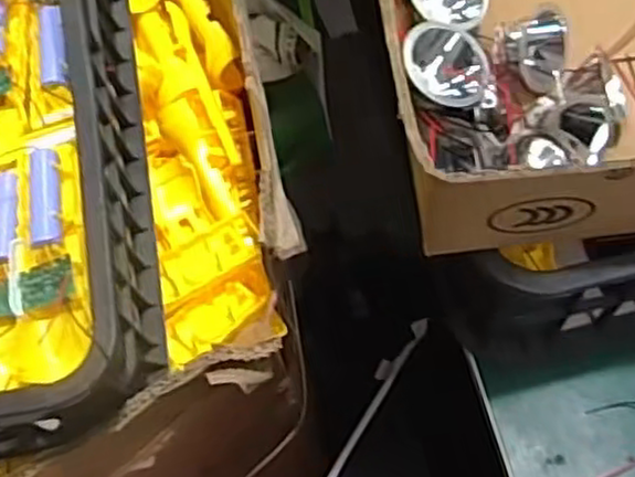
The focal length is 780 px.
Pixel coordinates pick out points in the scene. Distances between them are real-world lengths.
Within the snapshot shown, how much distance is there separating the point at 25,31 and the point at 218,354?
11.10 inches

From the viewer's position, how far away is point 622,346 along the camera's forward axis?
0.485 m

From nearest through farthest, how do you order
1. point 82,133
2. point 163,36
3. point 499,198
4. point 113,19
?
point 499,198
point 82,133
point 113,19
point 163,36

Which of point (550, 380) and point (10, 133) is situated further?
point (10, 133)

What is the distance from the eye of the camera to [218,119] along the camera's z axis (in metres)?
0.644

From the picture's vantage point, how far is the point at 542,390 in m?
0.480

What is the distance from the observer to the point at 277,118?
4.276 feet

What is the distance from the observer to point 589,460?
0.461 metres

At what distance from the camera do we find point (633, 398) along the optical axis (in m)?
0.474

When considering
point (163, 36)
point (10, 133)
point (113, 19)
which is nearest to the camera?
point (10, 133)

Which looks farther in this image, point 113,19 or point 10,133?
point 113,19

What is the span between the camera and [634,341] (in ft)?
1.591

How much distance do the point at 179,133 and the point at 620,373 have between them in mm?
363

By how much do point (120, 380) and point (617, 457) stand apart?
30.0 centimetres

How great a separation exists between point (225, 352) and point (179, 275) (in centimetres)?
12.1

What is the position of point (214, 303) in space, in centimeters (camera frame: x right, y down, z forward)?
(-7.5, 4.7, 57.6)

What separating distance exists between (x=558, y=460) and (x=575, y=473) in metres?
0.012

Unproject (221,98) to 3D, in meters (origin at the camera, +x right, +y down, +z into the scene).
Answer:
(-0.084, -0.122, 0.685)

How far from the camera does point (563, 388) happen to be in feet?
1.576

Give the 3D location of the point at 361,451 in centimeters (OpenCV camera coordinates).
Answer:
(3.8, 18.2, 66.4)

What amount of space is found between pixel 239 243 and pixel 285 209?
7.4 cm

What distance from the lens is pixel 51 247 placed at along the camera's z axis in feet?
1.520

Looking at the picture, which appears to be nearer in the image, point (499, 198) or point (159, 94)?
point (499, 198)
